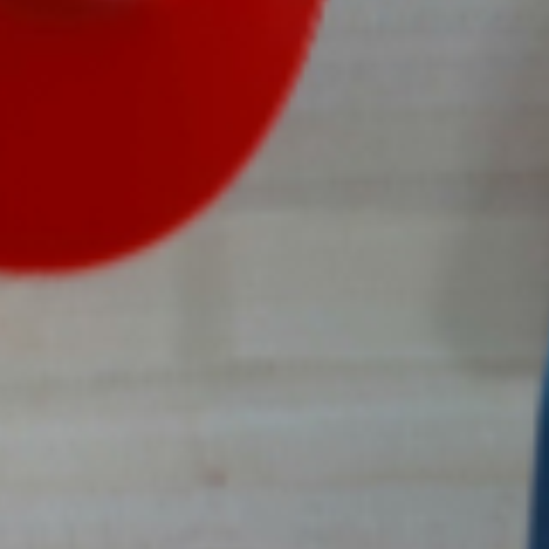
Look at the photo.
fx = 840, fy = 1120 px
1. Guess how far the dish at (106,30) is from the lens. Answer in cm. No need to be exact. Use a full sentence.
In camera coordinates, the dish at (106,30) has a depth of 17 cm.
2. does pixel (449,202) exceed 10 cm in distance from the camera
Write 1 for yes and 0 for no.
1
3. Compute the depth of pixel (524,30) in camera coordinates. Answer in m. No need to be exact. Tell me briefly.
The camera is separated from pixel (524,30) by 0.18 m.
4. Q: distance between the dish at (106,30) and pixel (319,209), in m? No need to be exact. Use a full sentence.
The segment joining the dish at (106,30) and pixel (319,209) has a length of 0.06 m.
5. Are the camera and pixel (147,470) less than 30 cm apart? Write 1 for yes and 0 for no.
1
